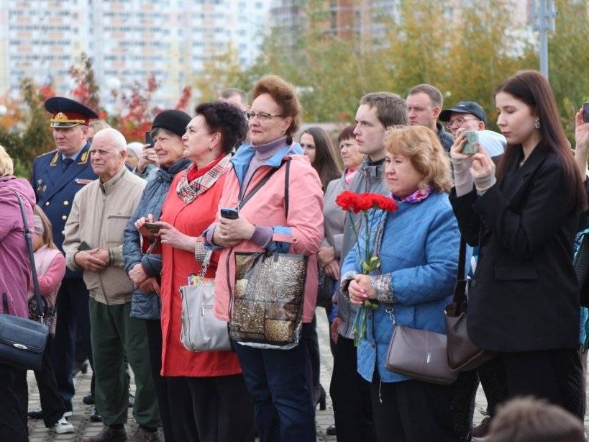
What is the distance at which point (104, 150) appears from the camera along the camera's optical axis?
7.89 metres

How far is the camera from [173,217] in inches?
265

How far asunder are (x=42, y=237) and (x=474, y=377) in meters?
3.73

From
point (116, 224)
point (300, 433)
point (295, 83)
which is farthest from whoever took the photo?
point (295, 83)

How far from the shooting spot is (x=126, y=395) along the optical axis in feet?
26.4

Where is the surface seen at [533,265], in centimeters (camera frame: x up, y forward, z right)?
(-20, 486, 104)

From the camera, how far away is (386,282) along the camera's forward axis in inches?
211

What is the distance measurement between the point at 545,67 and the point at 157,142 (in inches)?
455

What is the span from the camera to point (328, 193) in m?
7.44

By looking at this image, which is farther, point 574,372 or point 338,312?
point 338,312

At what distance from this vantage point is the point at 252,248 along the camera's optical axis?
605 cm

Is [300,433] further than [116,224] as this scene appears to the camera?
No

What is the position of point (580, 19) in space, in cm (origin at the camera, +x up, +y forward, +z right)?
(412, 2283, 586)

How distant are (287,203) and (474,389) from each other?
146 centimetres

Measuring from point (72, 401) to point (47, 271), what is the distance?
2.20 metres

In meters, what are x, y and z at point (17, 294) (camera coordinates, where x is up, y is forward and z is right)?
(-0.43, 6.58, -1.64)

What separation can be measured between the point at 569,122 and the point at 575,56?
436 centimetres

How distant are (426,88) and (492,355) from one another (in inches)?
137

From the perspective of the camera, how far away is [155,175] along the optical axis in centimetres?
736

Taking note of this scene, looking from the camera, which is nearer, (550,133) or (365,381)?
(550,133)

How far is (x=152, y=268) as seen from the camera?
6.98 metres

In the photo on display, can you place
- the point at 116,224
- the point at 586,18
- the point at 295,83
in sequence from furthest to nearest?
the point at 295,83
the point at 586,18
the point at 116,224

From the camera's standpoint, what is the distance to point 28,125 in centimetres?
1757
